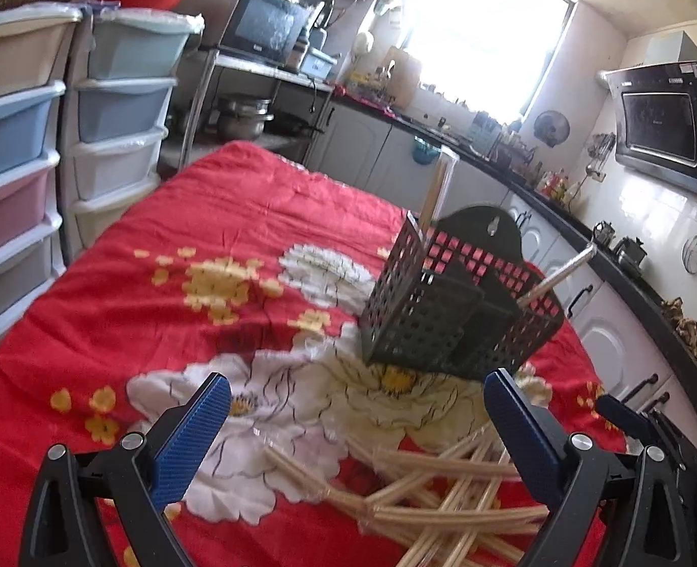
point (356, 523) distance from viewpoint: 0.15 m
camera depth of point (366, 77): 1.93 m
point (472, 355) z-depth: 0.28 m
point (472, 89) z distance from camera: 1.97 m
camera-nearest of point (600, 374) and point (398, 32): point (600, 374)
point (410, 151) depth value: 1.76 m
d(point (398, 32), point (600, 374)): 2.50 m
